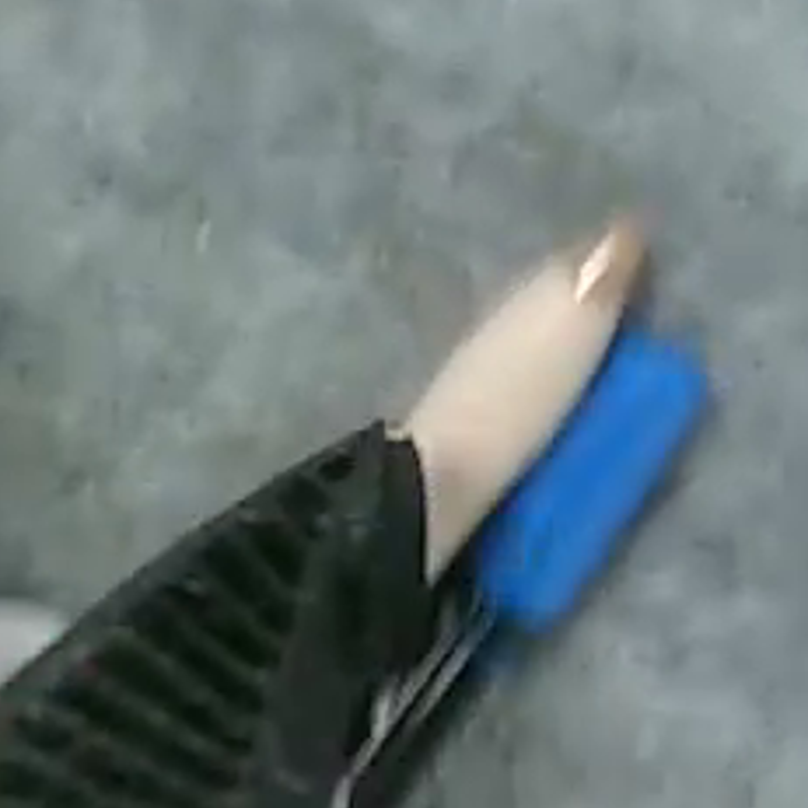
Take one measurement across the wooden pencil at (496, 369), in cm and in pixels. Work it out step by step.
Real span ≈ 1.1 cm
Opposite edges: (459, 341), (563, 419)
Span in pixels = √((563 − 459)² + (419 − 341)²) = 130 px
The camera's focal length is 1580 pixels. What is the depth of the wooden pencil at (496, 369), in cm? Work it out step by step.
Distance from the camera = focal length × real span / span in pixels = 1580 × 1.1 / 130 = 13.4 cm
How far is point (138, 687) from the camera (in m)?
0.098
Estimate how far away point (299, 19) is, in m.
0.128
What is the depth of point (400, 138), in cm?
13.1
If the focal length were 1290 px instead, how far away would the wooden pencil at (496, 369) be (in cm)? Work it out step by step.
Distance from the camera = focal length × real span / span in pixels = 1290 × 1.1 / 130 = 10.9 cm
